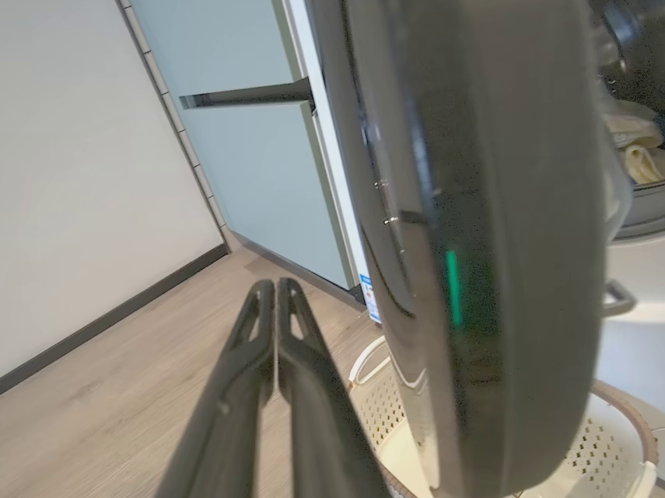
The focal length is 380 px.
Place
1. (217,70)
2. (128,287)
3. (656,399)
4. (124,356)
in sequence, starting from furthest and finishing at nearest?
1. (128,287)
2. (124,356)
3. (217,70)
4. (656,399)

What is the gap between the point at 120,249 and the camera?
102.9cm

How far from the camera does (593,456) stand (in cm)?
45.4

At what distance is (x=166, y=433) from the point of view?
679 mm

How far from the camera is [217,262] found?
3.987 feet

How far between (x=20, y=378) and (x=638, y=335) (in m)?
1.26

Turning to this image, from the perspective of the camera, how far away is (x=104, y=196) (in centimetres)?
94.9

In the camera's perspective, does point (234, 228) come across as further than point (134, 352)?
Yes

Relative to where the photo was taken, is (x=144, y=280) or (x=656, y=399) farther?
(x=144, y=280)

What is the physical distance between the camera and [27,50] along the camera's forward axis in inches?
28.83

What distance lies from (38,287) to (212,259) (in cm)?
50.7

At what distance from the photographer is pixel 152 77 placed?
0.92 meters

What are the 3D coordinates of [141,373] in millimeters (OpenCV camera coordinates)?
(-446, 293, 831)

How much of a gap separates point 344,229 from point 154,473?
550mm

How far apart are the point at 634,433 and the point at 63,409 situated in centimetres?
99.3

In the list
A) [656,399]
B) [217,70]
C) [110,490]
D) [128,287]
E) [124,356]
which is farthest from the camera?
[128,287]

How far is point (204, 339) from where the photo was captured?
890 mm

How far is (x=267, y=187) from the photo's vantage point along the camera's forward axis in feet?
2.70

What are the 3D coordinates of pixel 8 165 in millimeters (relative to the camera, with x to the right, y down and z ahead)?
(-770, -200, 784)

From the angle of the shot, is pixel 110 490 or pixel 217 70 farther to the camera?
pixel 217 70

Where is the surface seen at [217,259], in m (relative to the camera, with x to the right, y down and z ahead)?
(-0.387, 0.039, 1.231)

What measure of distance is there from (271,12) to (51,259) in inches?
33.95

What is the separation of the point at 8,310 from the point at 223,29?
0.91m
